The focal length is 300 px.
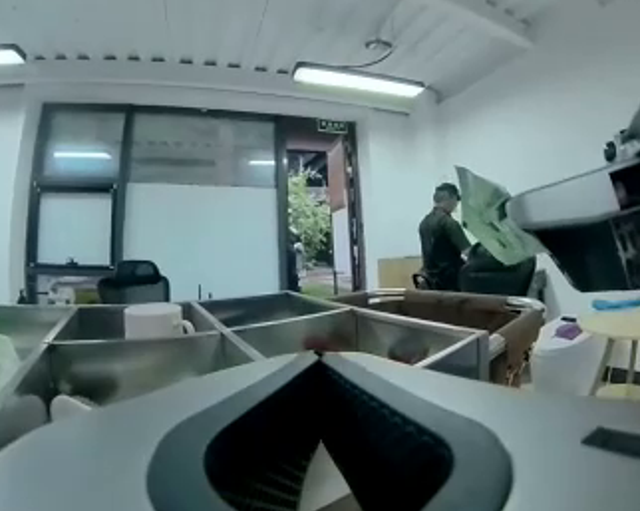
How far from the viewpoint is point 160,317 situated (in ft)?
1.26

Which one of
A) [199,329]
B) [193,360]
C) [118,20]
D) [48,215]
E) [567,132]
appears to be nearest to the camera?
[193,360]

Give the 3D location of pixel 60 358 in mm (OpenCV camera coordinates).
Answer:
(-302, 133, 289)

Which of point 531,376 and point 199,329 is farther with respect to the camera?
point 531,376

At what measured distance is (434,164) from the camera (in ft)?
11.05

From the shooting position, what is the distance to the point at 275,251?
3.22 metres

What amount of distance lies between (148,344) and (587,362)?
2258 mm

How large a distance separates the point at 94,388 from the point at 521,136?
3284 mm

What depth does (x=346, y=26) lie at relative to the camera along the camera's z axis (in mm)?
2104

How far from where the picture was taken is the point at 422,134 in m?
3.35

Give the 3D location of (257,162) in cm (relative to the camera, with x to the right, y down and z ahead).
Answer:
(-70.1, -102.3, 316.5)

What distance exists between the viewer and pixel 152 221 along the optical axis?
9.080 ft

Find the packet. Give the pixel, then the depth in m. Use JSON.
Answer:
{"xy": [485, 215], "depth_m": 0.210}

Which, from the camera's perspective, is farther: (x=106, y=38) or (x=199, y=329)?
(x=106, y=38)

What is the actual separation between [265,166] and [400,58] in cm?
187.0

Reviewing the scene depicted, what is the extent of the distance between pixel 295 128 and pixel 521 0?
2.65 meters

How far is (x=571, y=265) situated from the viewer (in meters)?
0.19

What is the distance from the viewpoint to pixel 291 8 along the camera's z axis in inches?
73.00
